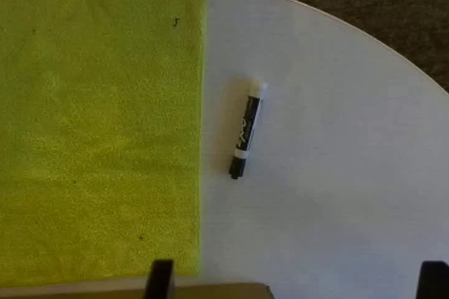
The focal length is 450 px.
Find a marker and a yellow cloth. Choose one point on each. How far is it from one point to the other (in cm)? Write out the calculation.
Marker: pixel (257, 86), depth ~ 53.8 cm
Yellow cloth: pixel (57, 69), depth ~ 51.0 cm
Difference across the image ~ 22.8 cm
Depth difference = 53.8 - 51.0 = 2.8 cm
Distance = sqrt(difference across the image**2 + depth difference**2) = sqrt(22.8**2 + 2.8**2) = 23.0 cm
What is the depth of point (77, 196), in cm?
56.9
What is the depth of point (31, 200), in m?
0.56
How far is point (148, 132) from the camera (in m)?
0.55
